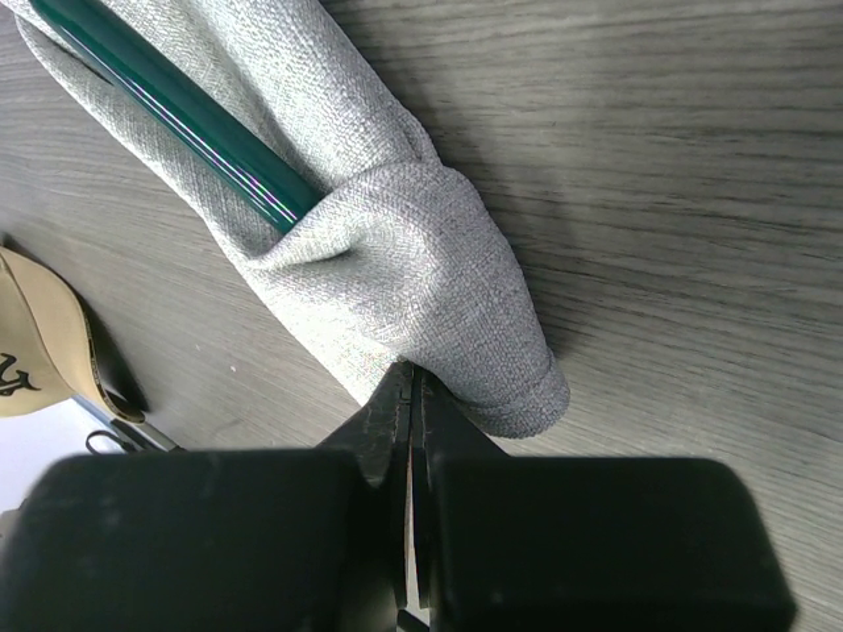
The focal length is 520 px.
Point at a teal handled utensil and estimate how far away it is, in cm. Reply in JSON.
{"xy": [107, 42], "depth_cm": 11.7}
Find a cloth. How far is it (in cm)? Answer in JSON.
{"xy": [399, 269], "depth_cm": 11.4}
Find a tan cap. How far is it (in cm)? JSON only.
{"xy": [48, 362], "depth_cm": 44.1}
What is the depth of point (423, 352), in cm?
11.7
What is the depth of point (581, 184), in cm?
10.6
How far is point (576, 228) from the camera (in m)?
0.111
